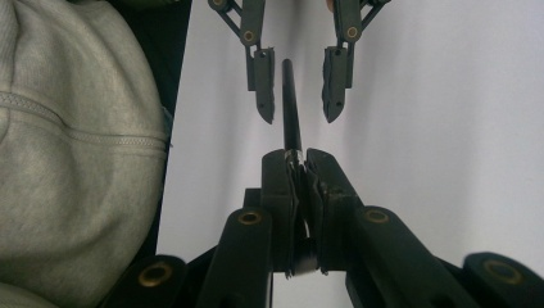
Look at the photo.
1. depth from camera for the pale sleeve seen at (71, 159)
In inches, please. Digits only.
10
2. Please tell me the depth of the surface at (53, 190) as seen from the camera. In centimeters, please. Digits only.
23
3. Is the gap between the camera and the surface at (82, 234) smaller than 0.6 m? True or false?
true
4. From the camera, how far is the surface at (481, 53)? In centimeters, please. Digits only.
23
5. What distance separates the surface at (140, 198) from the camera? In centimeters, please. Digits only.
29
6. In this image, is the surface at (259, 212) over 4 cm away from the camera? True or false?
true
